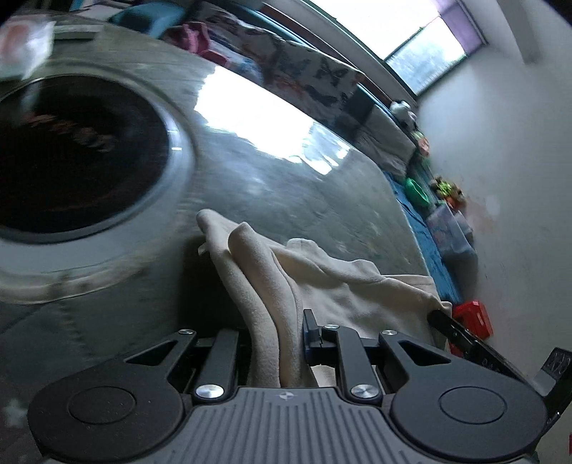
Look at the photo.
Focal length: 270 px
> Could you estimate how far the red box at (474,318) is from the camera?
55.0 inches
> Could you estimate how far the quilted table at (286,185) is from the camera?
12.7 inches
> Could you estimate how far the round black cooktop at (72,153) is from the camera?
6.2 inches
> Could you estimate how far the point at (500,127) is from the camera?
65.3 inches
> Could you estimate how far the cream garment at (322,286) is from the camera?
8.1 inches
